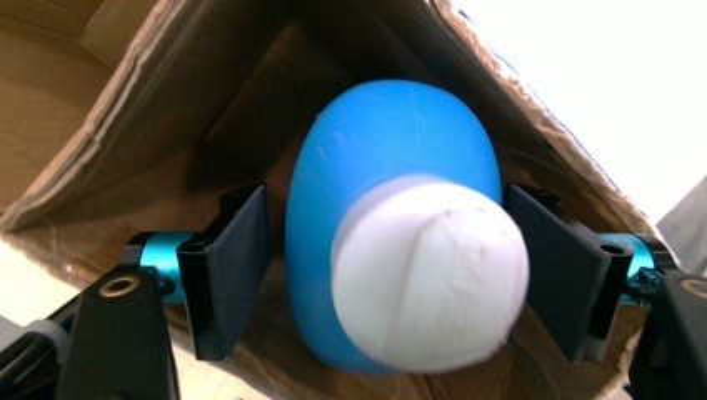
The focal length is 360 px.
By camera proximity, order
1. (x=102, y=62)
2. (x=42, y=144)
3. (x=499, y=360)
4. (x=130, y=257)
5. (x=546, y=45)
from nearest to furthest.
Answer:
(x=130, y=257), (x=42, y=144), (x=499, y=360), (x=102, y=62), (x=546, y=45)

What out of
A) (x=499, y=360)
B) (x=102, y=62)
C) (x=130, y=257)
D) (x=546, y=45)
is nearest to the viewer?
(x=130, y=257)

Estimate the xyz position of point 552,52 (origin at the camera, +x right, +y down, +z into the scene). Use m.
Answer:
(0.134, -0.100, 0.243)

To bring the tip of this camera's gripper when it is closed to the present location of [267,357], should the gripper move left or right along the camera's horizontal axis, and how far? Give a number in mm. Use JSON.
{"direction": "left", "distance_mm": 34}

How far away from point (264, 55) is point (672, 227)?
33.7 cm

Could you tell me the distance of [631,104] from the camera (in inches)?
10.11

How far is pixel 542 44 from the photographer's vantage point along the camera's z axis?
0.789 ft

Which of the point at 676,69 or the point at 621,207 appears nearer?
the point at 621,207

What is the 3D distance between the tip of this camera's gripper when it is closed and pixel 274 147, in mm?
145

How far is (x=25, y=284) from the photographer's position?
252 mm

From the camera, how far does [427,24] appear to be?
3.29 inches

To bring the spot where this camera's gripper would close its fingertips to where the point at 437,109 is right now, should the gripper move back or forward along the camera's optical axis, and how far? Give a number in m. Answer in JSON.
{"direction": "back", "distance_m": 0.022}

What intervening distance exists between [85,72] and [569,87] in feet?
0.964

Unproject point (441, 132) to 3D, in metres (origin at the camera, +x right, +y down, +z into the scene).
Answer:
(0.022, -0.017, 0.090)

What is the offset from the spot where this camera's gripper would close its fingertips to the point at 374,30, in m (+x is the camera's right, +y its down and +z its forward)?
(-0.002, -0.068, 0.016)

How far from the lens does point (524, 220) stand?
0.091 m

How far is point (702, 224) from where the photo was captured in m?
0.295

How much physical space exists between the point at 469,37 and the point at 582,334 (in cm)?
6.5

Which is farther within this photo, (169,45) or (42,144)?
(42,144)

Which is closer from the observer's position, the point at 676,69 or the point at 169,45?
the point at 169,45

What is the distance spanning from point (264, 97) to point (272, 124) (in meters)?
0.017

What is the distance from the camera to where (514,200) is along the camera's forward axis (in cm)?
9.6

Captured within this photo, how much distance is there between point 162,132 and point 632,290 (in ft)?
0.450

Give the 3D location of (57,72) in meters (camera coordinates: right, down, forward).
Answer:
(-0.130, -0.056, 0.158)

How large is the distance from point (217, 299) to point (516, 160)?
82 millimetres

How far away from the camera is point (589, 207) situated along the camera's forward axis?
0.086 metres

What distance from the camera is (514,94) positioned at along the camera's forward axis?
0.263 feet
